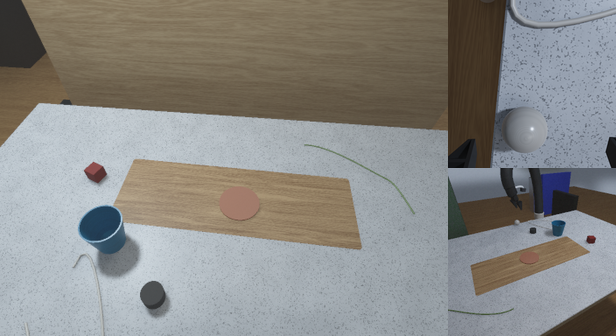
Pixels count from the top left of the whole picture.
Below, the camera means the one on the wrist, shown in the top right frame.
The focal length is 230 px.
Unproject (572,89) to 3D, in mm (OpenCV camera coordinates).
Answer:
(41, 5, 239)

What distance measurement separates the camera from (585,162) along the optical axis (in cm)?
25.5

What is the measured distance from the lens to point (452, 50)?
2.936 feet

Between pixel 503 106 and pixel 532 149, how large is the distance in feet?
0.177

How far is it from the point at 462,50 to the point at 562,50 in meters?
0.740

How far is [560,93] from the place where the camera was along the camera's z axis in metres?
0.238

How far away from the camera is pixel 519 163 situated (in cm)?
24.7

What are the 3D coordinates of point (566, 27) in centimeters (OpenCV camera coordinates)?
(3.3, -5.4, 22.8)

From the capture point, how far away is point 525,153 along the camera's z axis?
24.6 centimetres

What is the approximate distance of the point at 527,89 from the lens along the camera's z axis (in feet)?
0.767

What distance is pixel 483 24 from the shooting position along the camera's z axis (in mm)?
892

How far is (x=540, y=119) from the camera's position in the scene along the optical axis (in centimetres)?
20.7

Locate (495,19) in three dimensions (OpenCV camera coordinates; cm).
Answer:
(-14.2, -25.0, 89.3)

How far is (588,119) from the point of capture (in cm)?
24.6
